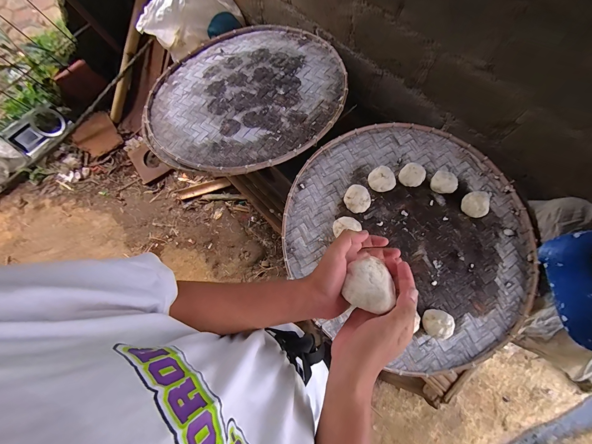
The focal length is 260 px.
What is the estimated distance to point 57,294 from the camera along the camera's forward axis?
19.9cm

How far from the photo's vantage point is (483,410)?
116.1 centimetres

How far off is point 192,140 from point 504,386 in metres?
1.640

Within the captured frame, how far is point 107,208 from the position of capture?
1.421m

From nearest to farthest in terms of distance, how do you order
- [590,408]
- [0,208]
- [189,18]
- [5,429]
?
1. [5,429]
2. [189,18]
3. [590,408]
4. [0,208]

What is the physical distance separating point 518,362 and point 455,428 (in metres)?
0.409

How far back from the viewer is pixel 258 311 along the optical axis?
350 millimetres

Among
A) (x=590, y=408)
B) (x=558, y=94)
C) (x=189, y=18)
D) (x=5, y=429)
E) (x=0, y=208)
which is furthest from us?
(x=0, y=208)

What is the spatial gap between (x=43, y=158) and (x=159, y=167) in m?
0.578

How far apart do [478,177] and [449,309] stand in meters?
0.419

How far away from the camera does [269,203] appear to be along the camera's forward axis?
41.41 inches

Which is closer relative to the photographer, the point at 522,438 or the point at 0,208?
the point at 522,438

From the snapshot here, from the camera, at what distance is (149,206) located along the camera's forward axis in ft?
4.762

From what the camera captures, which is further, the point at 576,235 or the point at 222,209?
the point at 222,209

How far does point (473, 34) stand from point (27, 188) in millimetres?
2022

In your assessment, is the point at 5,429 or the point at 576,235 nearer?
the point at 5,429

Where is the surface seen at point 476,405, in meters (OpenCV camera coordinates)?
(0.794, 0.808, 1.162)

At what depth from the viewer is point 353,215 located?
2.526 ft

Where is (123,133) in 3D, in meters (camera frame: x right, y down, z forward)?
(-1.001, -0.514, 1.535)

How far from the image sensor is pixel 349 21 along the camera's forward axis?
0.915 m

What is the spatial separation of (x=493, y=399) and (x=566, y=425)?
1.289ft

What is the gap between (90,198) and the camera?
142.2 cm

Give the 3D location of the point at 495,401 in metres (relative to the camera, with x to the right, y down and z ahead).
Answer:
(0.881, 0.791, 1.167)
